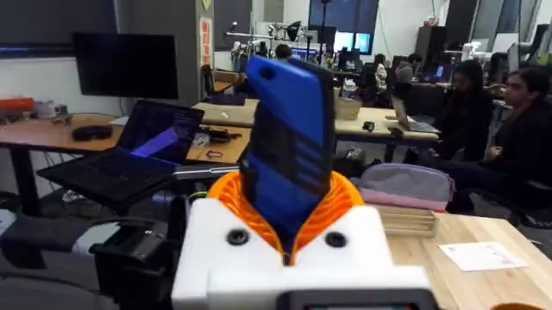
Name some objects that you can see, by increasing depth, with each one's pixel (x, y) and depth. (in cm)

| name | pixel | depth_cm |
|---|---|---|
| white paper sheet | [484, 256] | 71.0 |
| gray pink pouch | [391, 184] | 76.4 |
| wooden tray | [396, 220] | 77.3 |
| black laptop | [157, 138] | 102.1 |
| black monitor | [114, 65] | 163.5 |
| silver laptop | [401, 115] | 217.9 |
| black monitor | [541, 31] | 468.2 |
| black monitor | [435, 72] | 517.9 |
| black monitor | [329, 33] | 541.7 |

